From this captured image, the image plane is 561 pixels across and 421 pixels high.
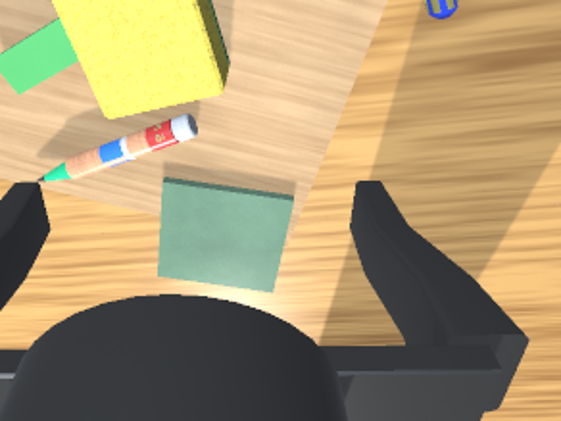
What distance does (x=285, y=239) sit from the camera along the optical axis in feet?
1.081

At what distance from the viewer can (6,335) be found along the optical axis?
40.6 centimetres

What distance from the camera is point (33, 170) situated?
30.2 centimetres

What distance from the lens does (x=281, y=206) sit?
0.313 meters

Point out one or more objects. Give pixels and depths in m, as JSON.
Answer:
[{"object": "block", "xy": [37, 56], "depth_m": 0.238}, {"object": "marker", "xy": [125, 148], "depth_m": 0.276}, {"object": "tile", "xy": [221, 233], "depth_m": 0.327}]

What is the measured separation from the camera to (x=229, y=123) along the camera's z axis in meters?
0.281

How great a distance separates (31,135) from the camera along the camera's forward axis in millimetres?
285

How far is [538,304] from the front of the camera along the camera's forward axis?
376 millimetres

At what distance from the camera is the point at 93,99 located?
270 millimetres
